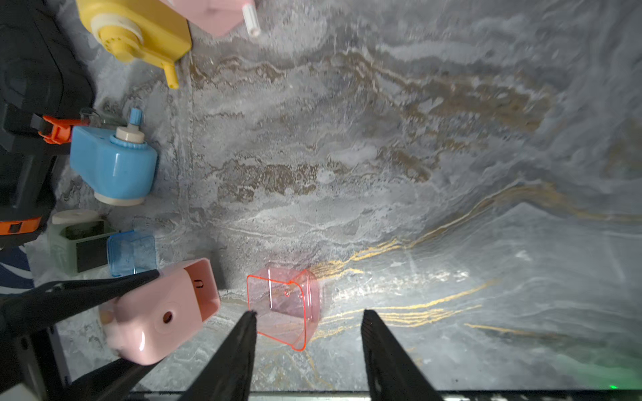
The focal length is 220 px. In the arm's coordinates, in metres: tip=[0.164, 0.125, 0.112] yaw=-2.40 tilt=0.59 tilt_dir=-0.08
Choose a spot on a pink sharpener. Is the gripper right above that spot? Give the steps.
Pink sharpener: pixel (154, 318)
Where the gripper would land: (363, 255)
Gap right in the picture ≈ -0.138 m
Gap up in the picture ≈ -0.039 m
Picture right, in the arm's axes = (cos(yaw), sin(yaw)) = (cos(-2.40), sin(-2.40)) = (-0.737, -0.675)
Picture up, in the arm's axes = (-sin(yaw), cos(yaw)) = (0.675, -0.737)
Move = gap right × picture right + gap up × picture up = -0.138 × (-0.737, -0.675) + (-0.039) × (0.675, -0.737) = (0.075, 0.122) m
New position = tip + move = (0.164, 0.125) + (0.075, 0.122) = (0.239, 0.247) m
Distance to move = √(0.075² + 0.122²) = 0.143 m
Lined up (within 0.02 m)? 0.143 ≥ 0.02, so no
